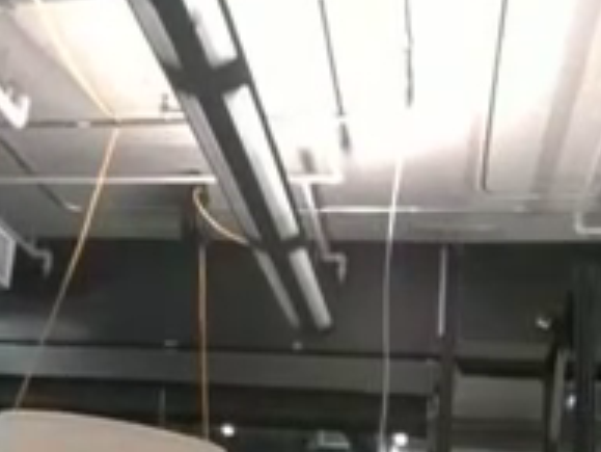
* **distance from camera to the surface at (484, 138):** 4.1m
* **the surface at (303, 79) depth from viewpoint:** 3.7m
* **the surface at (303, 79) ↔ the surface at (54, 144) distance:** 1.3m
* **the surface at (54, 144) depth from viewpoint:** 4.4m
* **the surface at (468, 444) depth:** 4.7m
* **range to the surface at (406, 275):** 5.0m
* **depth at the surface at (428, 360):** 4.9m
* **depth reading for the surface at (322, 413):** 4.8m
